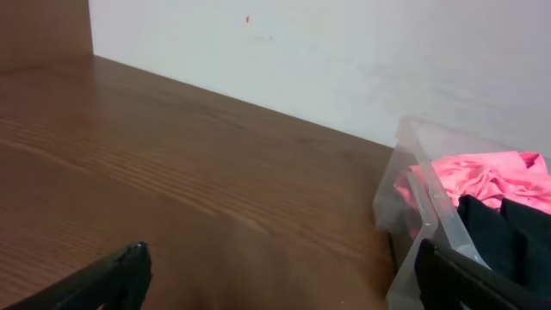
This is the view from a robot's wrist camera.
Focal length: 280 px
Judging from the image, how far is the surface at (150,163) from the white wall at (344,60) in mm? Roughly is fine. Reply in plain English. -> About 414 millimeters, straight-line.
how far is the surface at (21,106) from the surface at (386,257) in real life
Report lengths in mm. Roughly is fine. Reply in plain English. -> ~554 millimeters
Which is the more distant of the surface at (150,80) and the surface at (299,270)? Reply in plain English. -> The surface at (150,80).
